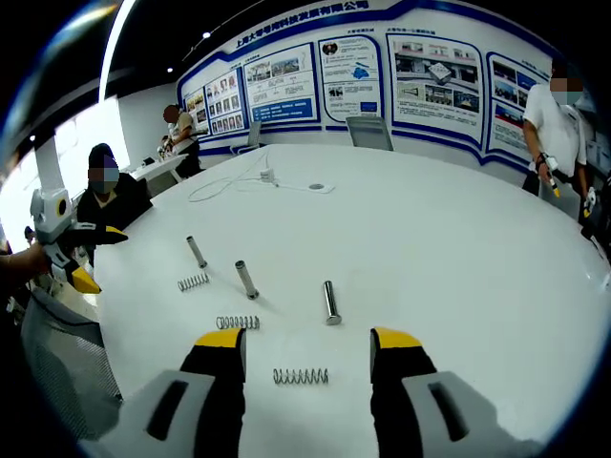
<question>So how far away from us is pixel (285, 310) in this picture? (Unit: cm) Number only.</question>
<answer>23</answer>
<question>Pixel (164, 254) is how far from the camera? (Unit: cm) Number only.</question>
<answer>34</answer>
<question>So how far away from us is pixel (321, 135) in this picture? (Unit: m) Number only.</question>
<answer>2.23</answer>
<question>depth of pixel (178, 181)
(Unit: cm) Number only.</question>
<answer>188</answer>
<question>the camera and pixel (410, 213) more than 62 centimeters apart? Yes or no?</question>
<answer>No</answer>
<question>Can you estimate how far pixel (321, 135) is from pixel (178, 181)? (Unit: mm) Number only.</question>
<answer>1789</answer>
